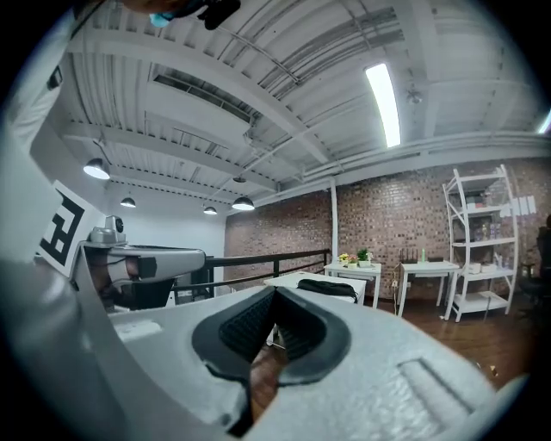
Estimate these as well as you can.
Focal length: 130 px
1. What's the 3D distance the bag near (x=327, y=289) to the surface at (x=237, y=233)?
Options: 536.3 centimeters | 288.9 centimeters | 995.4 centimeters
536.3 centimeters
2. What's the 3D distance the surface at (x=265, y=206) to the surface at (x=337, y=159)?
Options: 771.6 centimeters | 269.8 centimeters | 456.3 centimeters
269.8 centimeters
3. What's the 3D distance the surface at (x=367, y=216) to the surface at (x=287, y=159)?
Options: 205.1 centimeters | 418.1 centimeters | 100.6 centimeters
205.1 centimeters
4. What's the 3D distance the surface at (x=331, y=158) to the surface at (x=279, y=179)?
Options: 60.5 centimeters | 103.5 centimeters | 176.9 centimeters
176.9 centimeters
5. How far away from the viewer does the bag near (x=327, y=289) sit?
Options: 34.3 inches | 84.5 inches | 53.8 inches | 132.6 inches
34.3 inches
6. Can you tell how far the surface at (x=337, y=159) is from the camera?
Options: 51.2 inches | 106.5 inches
106.5 inches
